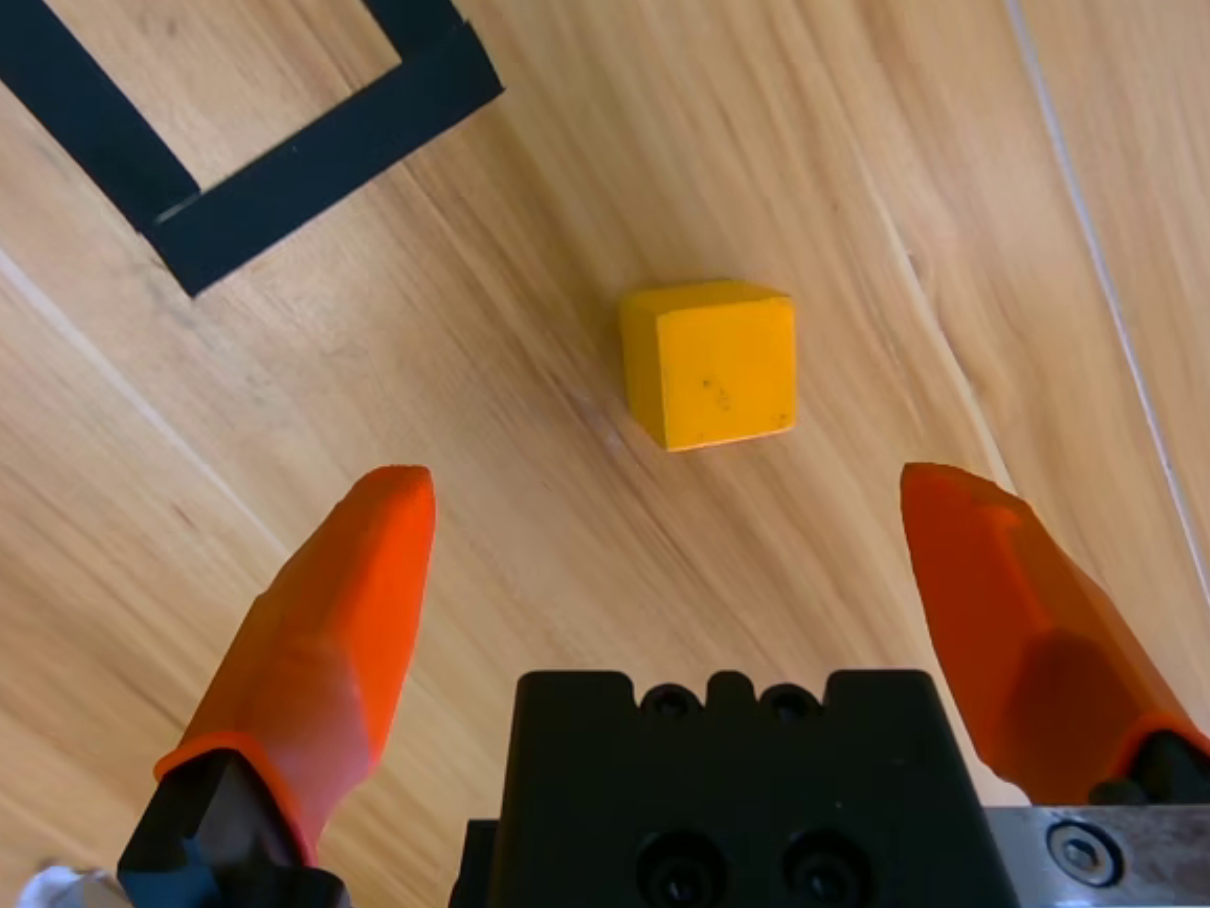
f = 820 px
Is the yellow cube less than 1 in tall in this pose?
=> no
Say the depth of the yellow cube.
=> It's roughly 9 in from the lens.
